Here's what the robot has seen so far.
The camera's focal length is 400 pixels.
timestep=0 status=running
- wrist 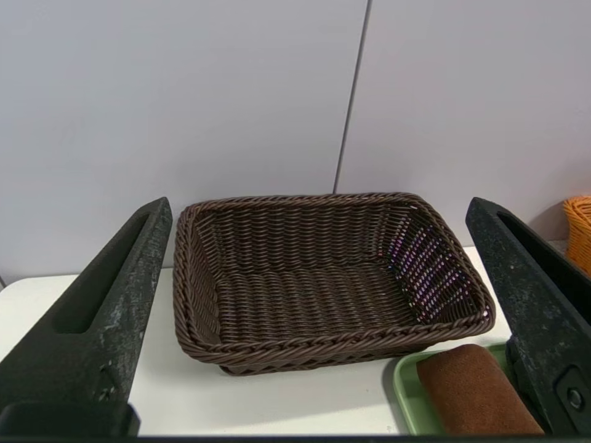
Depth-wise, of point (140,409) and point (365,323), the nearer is point (140,409).
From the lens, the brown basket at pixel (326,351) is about 33.3cm away.
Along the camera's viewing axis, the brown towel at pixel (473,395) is 35.6cm out.
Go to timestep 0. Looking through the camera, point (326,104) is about 40.4cm away.
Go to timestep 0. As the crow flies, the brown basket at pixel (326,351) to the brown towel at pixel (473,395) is 14.2cm.
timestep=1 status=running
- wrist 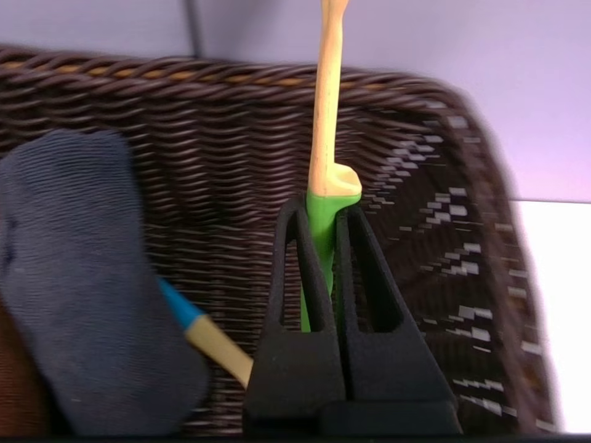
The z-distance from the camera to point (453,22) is 14.4cm.
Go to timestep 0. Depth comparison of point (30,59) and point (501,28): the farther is point (501,28).
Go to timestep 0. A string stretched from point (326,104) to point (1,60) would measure 29.1cm.
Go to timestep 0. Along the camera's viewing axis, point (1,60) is 32.3cm out.
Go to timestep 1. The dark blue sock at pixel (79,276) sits 14.2cm from the camera.
